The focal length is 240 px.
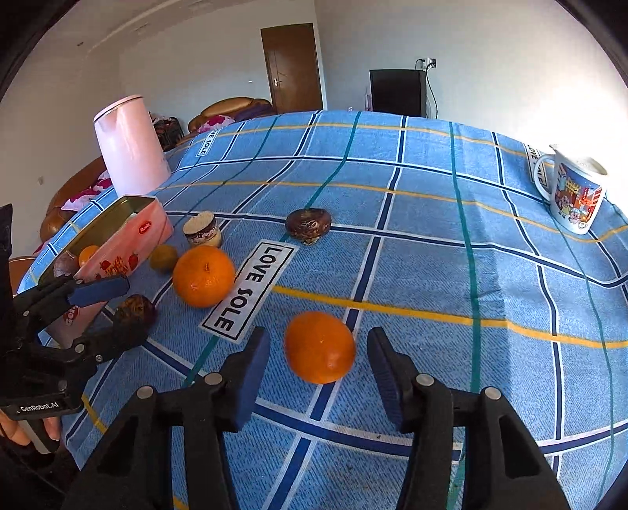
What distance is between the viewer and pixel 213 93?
9.740 ft

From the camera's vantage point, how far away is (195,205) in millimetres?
287

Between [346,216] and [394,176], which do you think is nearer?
[346,216]

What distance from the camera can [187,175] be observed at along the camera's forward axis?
1.302ft

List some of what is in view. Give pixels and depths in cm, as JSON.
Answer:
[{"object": "small orange", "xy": [320, 347], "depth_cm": 10.3}]

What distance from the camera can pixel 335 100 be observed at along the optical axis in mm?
3129

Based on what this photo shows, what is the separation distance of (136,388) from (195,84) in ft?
14.939

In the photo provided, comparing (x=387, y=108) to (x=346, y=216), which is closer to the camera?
(x=346, y=216)

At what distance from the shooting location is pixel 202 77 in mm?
2706

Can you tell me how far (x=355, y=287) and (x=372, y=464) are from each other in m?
0.111

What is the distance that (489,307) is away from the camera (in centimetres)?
12.8

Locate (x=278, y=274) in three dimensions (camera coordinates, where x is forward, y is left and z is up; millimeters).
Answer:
(178, 29, -3)

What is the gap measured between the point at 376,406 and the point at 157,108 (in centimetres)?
482.0

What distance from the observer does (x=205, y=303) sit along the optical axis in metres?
0.152

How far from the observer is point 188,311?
0.529 feet

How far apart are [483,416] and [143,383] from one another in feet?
0.604

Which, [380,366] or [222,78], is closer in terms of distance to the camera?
[380,366]

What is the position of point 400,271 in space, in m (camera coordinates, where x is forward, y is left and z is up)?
(0.166, -0.060, -0.001)
